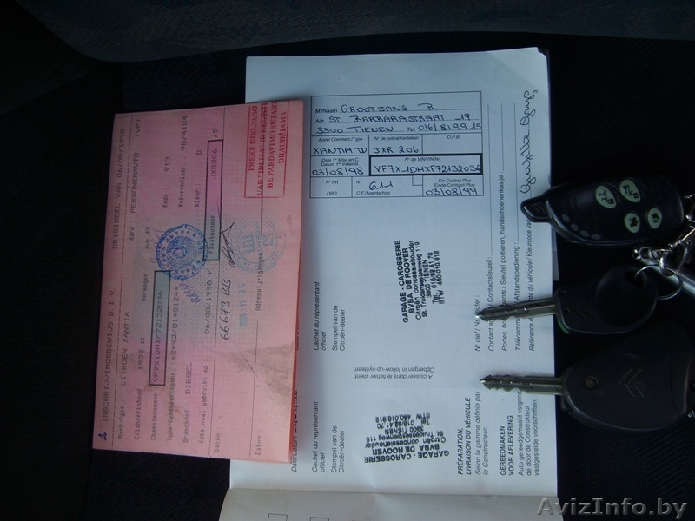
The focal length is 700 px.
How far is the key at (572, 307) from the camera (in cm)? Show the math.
Edges: (483, 320), (643, 270)
True size ≈ 7.5 cm
Size in pixels = √((643 - 483)² + (320 - 270)²) = 168 px
Distance = focal length × true size / size in pixels = 700 × 7.5 / 168 = 31.2 cm
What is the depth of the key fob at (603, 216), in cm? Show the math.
Edges: (528, 219), (683, 198)
True size ≈ 7.0 cm
Size in pixels = √((683 - 528)² + (219 - 198)²) = 156 px
Distance = focal length × true size / size in pixels = 700 × 7.0 / 156 = 31.4 cm
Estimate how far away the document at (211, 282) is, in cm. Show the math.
Edges: (211, 107), (190, 457)
True size ≈ 16.5 cm
Size in pixels = √((211 - 190)² + (457 - 107)²) = 351 px
Distance = focal length × true size / size in pixels = 700 × 16.5 / 351 = 32.9 cm
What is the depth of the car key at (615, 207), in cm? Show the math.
Edges: (527, 218), (684, 198)
True size ≈ 7.1 cm
Size in pixels = √((684 - 527)² + (218 - 198)²) = 158 px
Distance = focal length × true size / size in pixels = 700 × 7.1 / 158 = 31.5 cm
